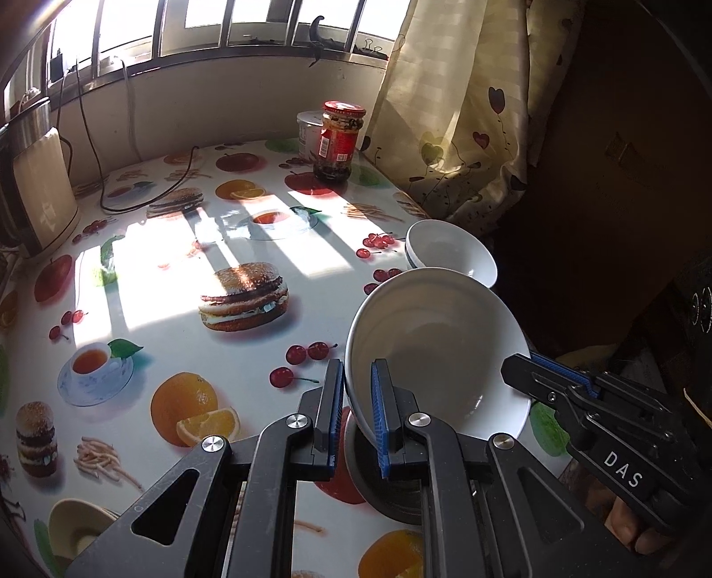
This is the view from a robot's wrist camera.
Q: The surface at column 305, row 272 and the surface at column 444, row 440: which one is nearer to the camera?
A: Closer: the surface at column 444, row 440
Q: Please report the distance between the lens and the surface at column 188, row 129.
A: 413 mm, roughly.
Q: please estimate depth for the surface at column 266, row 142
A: Maybe 506 mm.
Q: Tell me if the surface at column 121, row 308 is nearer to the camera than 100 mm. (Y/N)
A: N
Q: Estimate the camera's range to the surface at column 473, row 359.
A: Around 159 mm.
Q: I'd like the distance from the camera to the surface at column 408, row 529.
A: Around 160 mm.
